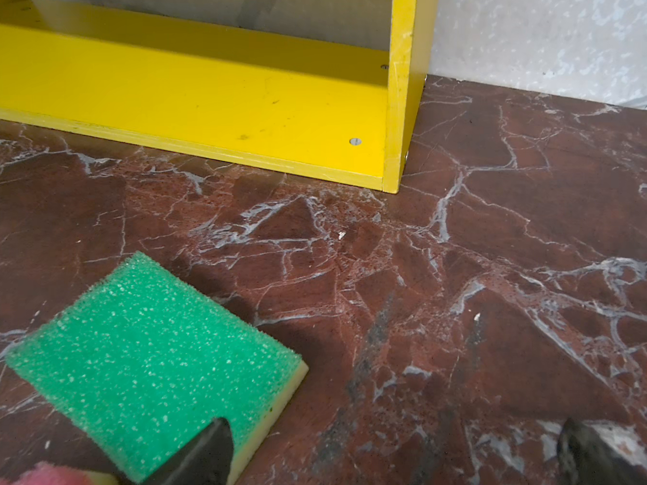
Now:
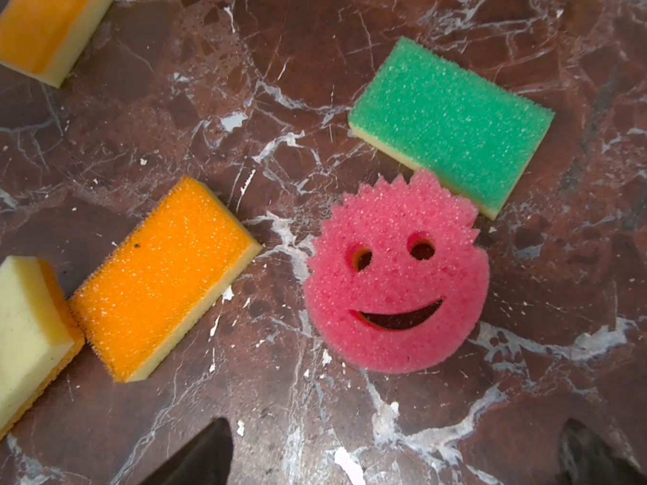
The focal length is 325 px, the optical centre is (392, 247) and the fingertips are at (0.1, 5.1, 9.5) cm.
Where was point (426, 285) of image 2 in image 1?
out of view
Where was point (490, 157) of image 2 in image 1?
[198, 425]
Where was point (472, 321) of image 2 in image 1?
out of view
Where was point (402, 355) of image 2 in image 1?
out of view
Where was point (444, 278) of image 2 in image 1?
out of view
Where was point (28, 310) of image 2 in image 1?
out of view
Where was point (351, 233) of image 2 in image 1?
out of view
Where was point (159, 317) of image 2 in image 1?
out of view
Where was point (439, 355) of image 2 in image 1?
out of view
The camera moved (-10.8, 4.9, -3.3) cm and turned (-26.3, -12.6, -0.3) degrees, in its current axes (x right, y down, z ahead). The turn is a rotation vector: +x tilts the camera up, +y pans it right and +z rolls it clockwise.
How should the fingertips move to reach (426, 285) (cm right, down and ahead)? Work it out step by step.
In image 1: out of view, so can't triangulate
Estimated depth ≈ 17.4 cm
Right of the camera = (x - centre x) × depth / focal length = (426 - 392) × 17.4 / 325 = 1.8 cm
Down from the camera = (y - centre y) × depth / focal length = (285 - 247) × 17.4 / 325 = 2.0 cm
From the fingertips = (right, down, depth) - fingertips = (1.8, 2.0, 17.4) - (0.1, 5.1, 9.5) = (1.7, -3.1, 7.9) cm
Would the fingertips close on that exact spot? no
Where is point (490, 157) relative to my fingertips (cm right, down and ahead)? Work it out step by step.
In image 1: (198, 425)
Lens distortion: small
Corrected for the turn = (198, 425) rotated by (26.3, 12.6, 0.3) degrees = (301, 252)
Disparity in x = 301 - 490 = -189 px
Pixels from centre = 301 - 392 = -91 px
Depth = (focal length × move right - pixels from centre × move ahead) / disparity = (325 × (-10.8) - (-91) × (-3.3)) / (-189) = (-3510 - 300.3) / (-189) = -3810.3 / (-189) = 20.2 cm
Right of the camera ≈ 6.1 cm
Down from the camera ≈ -5.2 cm
From the fingertips = (right, down, depth) - fingertips = (6.1, -5.2, 20.2) - (0.1, 5.1, 9.5) = (6.0, -10.3, 10.7) cm
Would the fingertips close on that exact spot? no
